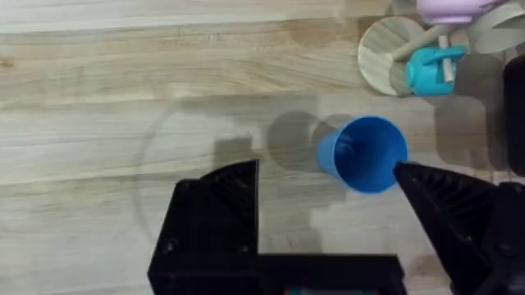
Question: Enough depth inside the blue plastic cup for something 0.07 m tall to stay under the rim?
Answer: Yes.

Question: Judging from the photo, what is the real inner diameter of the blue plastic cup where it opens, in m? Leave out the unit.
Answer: 0.07

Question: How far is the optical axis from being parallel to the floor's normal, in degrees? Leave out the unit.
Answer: 4

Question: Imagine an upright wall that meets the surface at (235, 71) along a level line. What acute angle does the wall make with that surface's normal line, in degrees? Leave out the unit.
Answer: 0

